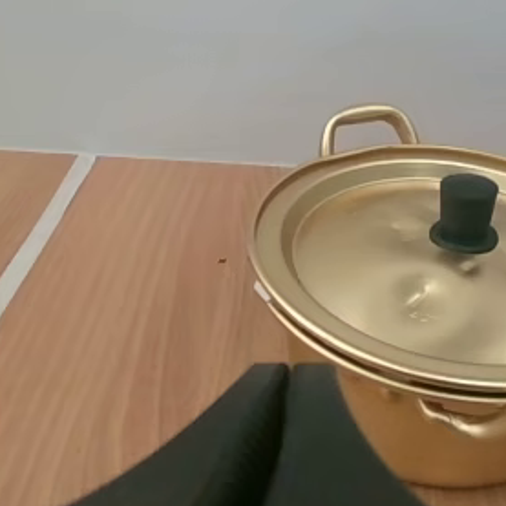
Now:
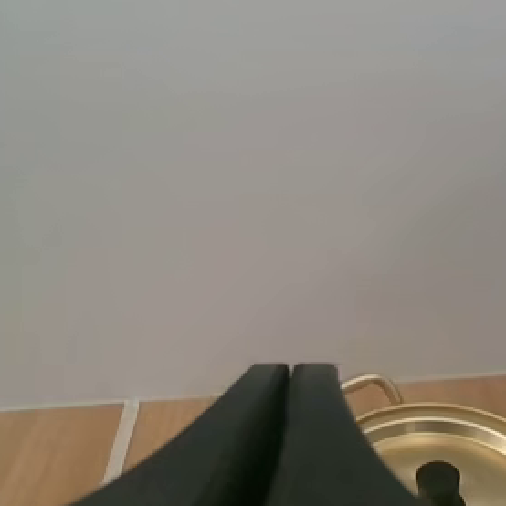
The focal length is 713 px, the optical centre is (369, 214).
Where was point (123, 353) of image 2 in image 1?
[84, 108]
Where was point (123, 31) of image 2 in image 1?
out of view
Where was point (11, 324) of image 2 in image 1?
out of view
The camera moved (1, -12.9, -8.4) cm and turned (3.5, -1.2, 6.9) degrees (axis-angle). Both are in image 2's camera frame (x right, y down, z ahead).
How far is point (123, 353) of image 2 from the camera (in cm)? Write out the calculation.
Same point in image 1: (84, 108)
Lens distortion: small
Without the rotation = (84, 108) rotated by (-3.5, 1.2, -6.9) degrees = (95, 186)
Disparity in y = 186 - 353 = -167 px
Pixels from centre = 186 - 214 = -28 px
Depth = (focal length × move down - pixels from centre × move ahead) / disparity = (713 × (-12.9) - (-28) × (-8.4)) / (-167) = (-9197.7 - 235.2) / (-167) = -9432.9 / (-167) = 56.5 cm
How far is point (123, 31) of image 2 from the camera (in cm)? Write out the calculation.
Same point in image 1: out of view, so can't triangulate
Depth by eye ≈ 43.3 cm
